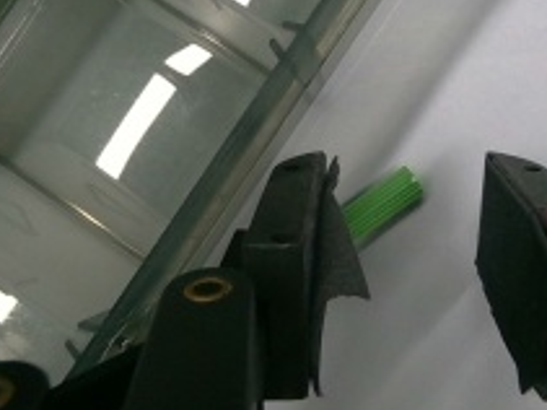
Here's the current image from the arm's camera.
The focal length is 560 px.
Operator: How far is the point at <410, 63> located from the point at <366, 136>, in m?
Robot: 0.018
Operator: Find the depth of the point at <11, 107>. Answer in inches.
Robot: 4.9
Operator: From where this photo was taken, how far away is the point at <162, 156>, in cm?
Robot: 12.1
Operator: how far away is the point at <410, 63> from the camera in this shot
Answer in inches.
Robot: 4.5
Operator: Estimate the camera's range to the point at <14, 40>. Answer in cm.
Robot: 12.5
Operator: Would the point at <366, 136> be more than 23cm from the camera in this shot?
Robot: Nope
